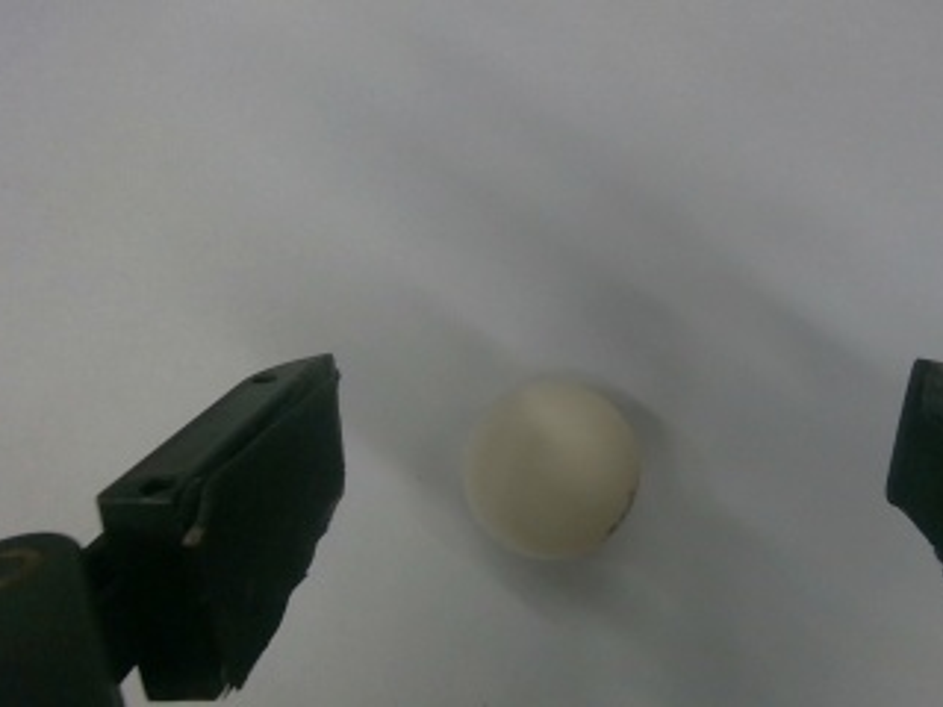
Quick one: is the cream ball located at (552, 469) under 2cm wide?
no
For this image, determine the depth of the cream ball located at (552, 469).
0.131m
